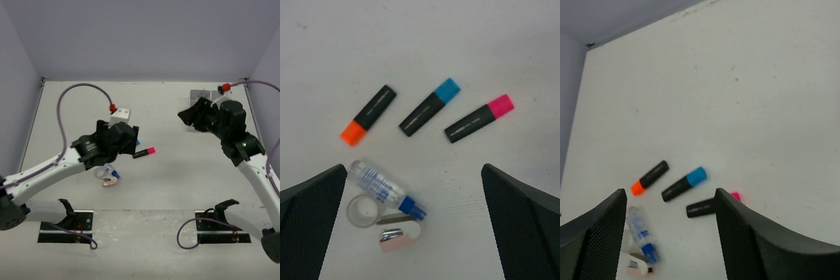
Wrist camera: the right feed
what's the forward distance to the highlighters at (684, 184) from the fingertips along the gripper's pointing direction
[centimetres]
18.4 centimetres
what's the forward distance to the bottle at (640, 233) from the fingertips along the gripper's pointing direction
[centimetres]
12.7 centimetres
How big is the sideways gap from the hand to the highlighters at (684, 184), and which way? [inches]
0.9 inches right
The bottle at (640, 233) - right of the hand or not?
No
